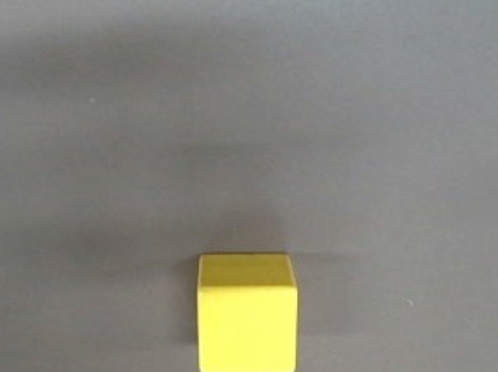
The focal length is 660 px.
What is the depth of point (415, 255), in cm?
37.1
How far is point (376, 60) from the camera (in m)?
0.340
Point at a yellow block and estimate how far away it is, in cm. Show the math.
Pixel: (247, 301)
Edges: (198, 314), (296, 314)
Size in pixels = 296 − 198 = 98 px
Actual size ≈ 5.0 cm
Distance = focal length × actual size / size in pixels = 660 × 5.0 / 98 = 33.7 cm
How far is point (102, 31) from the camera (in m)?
0.340
